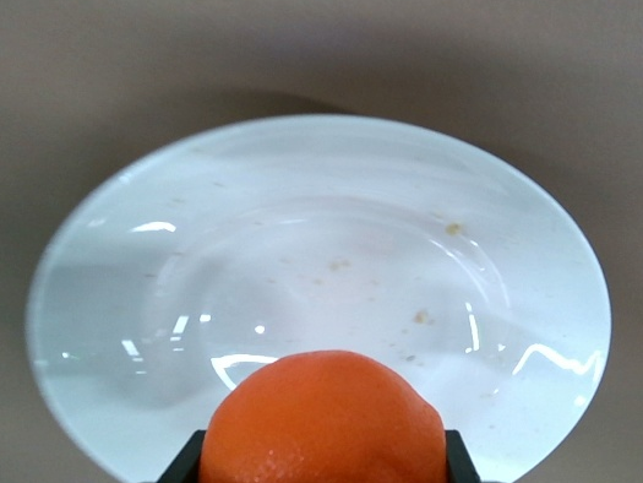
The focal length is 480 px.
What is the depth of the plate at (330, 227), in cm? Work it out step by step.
Actual size ≈ 21.5 cm
Edges: (28, 300), (608, 299)
Size in the image = √((608 − 28)² + (300 − 299)²) = 580 px
Distance from the camera = focal length × actual size ÷ size in the image = 480 × 21.5 ÷ 580 = 17.8 cm
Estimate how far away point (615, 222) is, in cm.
19.6
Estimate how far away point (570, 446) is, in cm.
27.8
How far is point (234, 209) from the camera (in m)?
0.170
